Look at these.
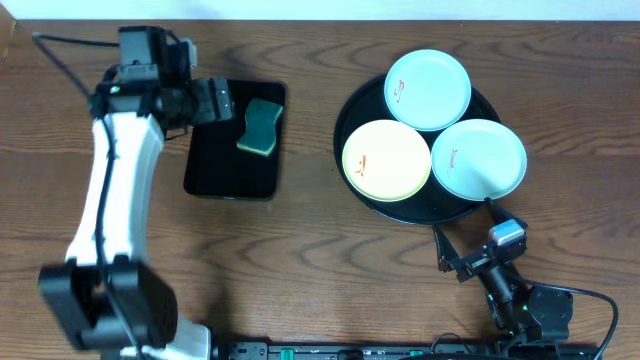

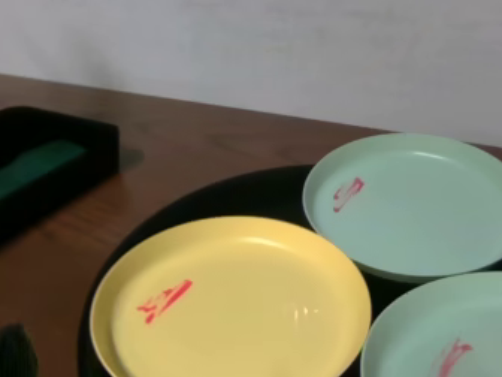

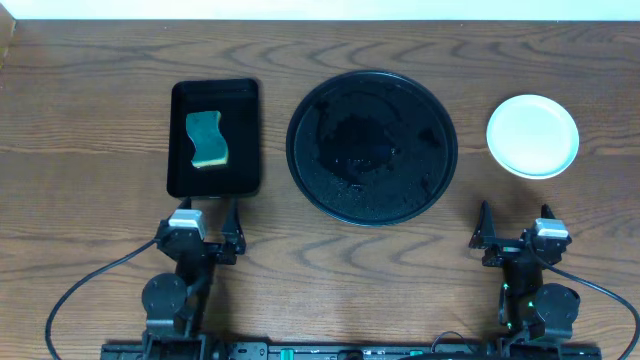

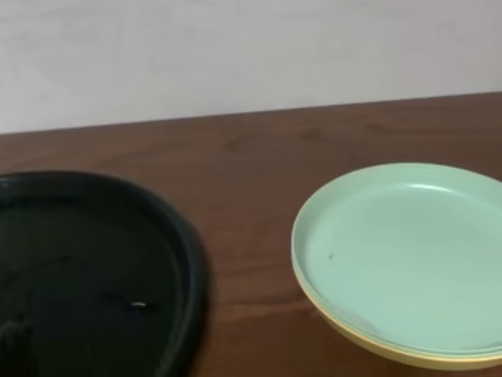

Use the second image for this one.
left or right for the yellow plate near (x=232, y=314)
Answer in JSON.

{"result": "left"}

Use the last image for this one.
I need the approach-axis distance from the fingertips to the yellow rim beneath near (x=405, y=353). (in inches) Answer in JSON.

{"result_in": 5.3}

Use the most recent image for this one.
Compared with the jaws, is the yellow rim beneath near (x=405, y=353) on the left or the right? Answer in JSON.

{"result": "right"}

